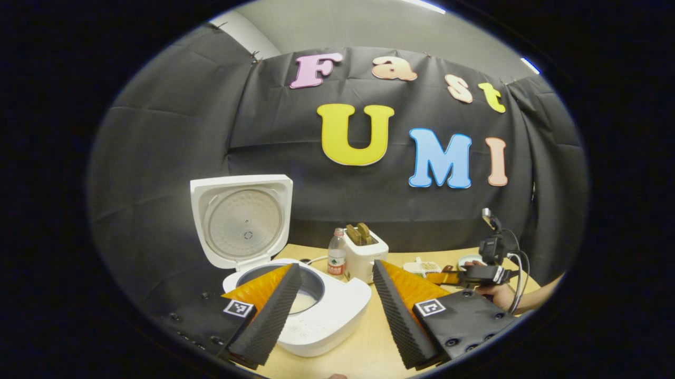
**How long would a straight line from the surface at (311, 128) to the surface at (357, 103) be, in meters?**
Looks like 0.269 meters.

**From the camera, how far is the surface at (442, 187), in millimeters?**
The surface at (442, 187) sits about 737 millimeters away.

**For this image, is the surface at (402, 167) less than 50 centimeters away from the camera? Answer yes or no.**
no

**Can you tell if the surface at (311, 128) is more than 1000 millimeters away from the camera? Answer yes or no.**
no

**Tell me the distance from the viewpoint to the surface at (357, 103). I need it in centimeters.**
That's 71.7 centimeters.

